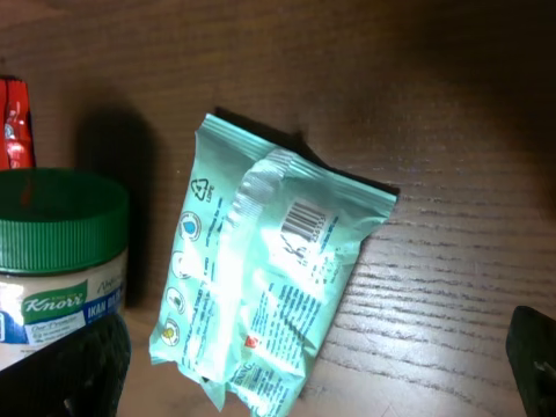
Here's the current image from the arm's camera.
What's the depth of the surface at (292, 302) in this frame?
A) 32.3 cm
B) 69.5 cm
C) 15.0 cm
C
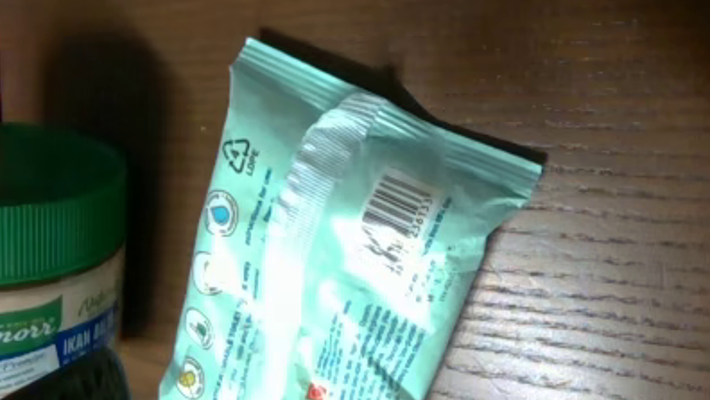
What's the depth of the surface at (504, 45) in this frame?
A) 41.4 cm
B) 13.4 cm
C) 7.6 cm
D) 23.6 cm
B
